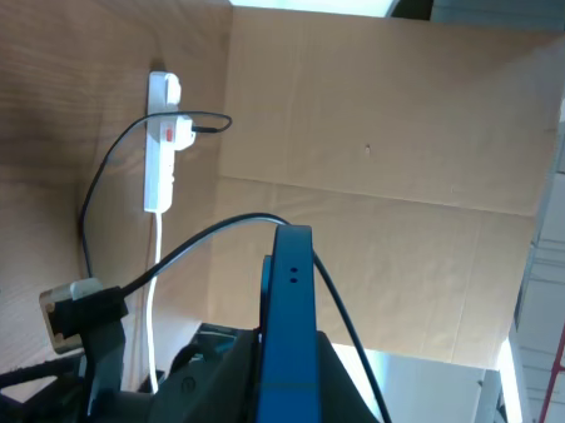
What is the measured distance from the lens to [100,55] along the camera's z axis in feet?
1.483

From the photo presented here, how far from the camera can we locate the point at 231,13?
954 mm

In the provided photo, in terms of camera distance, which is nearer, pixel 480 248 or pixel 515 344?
pixel 480 248

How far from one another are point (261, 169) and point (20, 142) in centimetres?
69.1

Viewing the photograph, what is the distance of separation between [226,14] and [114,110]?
0.539 meters

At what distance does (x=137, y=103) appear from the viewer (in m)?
0.557

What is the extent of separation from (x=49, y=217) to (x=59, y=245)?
3.8 cm

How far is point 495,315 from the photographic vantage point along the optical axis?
996 mm

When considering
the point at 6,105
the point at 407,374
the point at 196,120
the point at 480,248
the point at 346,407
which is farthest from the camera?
the point at 407,374

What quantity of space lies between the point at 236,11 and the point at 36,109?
0.719 meters

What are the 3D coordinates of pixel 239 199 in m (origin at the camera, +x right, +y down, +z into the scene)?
(-0.108, -0.030, 1.032)

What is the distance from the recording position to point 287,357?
3.05 inches

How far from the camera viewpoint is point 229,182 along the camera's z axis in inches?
40.48

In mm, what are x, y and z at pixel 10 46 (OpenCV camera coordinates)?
(-218, -132, 323)

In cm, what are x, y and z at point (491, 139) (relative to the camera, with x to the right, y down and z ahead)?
(48.0, -16.5, 92.4)

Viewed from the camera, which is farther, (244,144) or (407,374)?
(407,374)

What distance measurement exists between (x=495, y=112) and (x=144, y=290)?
2.721 feet

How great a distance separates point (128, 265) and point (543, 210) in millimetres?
3158

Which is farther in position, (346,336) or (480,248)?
(346,336)

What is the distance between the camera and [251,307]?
107.2 cm

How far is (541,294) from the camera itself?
2946 mm

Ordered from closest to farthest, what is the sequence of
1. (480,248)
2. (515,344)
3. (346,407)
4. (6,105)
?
(346,407) → (6,105) → (480,248) → (515,344)

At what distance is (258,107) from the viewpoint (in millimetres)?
992
